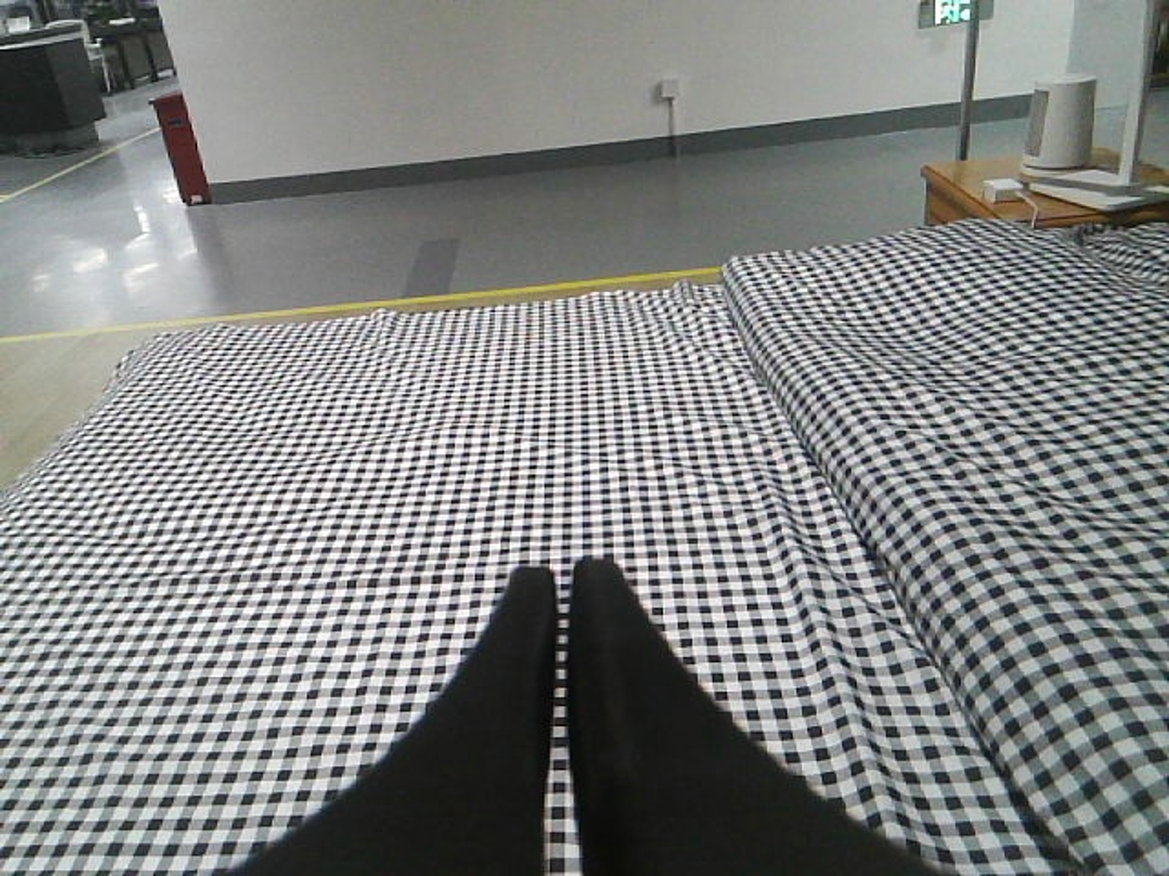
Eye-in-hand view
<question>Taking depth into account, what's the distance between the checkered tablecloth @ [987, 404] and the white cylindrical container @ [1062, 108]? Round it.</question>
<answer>About 1.21 meters</answer>
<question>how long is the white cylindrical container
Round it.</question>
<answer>About 0.19 meters</answer>
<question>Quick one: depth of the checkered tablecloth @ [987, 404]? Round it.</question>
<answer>About 0.91 meters</answer>
